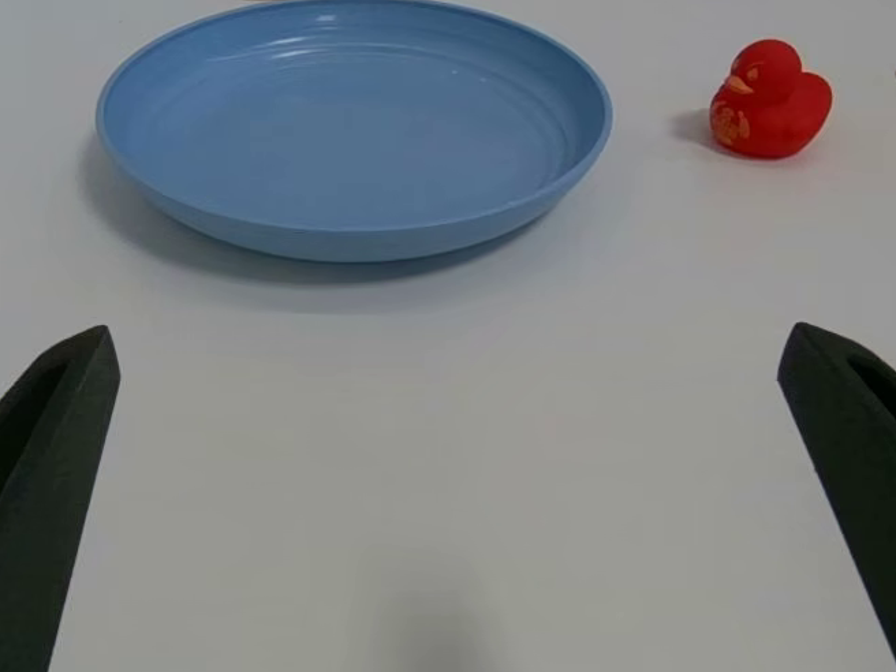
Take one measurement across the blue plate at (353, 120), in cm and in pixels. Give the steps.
Actual size ≈ 19.2 cm
Edges: (97, 129), (611, 129)
Apparent size = 611 − 97 = 514 px
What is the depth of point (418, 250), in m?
0.292
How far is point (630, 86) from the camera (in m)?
0.420
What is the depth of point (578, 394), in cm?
26.3
